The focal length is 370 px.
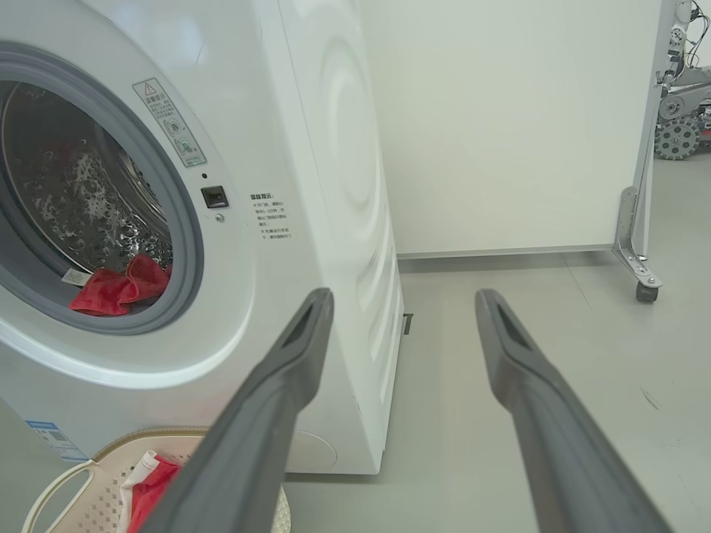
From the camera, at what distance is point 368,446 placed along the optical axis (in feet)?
1.65

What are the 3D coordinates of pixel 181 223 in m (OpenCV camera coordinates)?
(-0.178, -0.044, 0.389)

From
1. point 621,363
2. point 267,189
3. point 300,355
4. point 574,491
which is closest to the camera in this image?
point 574,491

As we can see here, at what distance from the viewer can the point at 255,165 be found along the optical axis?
12.98 inches

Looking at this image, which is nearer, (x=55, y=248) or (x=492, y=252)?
(x=55, y=248)

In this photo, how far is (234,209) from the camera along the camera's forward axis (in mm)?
371

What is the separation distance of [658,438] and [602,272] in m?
0.54

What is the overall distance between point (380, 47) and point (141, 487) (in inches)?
37.27

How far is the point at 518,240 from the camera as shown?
3.190 feet

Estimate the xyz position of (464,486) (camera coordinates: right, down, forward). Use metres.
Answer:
(0.164, 0.337, 0.519)

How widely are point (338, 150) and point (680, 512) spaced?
659 millimetres

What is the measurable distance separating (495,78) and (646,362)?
684mm

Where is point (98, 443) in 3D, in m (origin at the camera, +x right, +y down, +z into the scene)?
(-0.425, 0.292, 0.601)

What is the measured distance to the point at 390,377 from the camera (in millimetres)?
667

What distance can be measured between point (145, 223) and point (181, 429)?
46.1 cm

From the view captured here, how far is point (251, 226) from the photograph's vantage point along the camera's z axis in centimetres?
35.7

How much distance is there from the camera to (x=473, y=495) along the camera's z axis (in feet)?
1.65

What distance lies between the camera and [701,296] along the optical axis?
78.6cm

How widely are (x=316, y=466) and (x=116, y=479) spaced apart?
29.1 centimetres

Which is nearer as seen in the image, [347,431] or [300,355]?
[300,355]

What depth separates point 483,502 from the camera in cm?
49.2

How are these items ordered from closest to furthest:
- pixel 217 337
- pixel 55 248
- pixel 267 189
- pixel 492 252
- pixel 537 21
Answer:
pixel 267 189
pixel 217 337
pixel 55 248
pixel 537 21
pixel 492 252

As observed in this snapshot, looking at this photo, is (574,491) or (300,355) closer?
(574,491)
